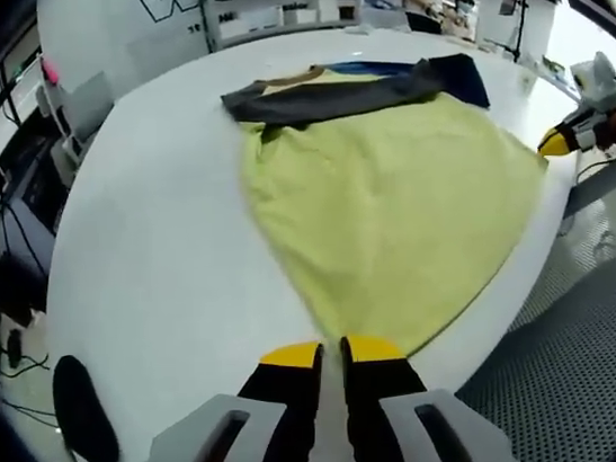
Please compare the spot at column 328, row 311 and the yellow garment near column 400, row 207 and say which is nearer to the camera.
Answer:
spot at column 328, row 311
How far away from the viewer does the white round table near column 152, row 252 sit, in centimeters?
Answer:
17.4
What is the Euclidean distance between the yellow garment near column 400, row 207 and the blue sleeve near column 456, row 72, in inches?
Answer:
13.0
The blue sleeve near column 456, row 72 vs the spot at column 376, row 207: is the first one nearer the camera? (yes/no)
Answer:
No
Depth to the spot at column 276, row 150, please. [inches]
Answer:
8.9
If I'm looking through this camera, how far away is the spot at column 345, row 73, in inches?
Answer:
14.4
